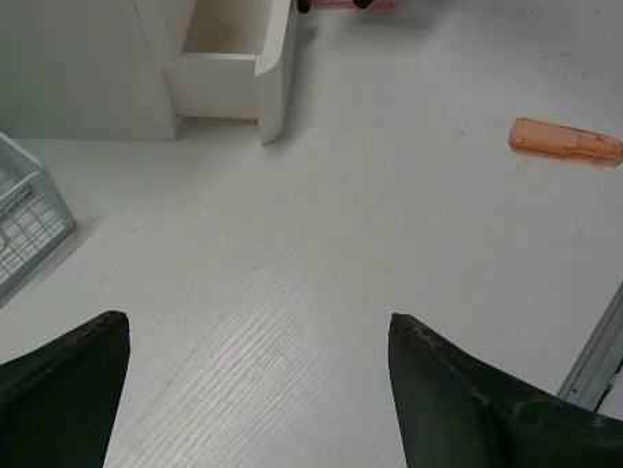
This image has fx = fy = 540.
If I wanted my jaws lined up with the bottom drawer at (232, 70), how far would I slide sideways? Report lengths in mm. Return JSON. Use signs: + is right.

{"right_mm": -28}

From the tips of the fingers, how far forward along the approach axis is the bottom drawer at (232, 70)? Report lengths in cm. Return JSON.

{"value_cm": 27.4}

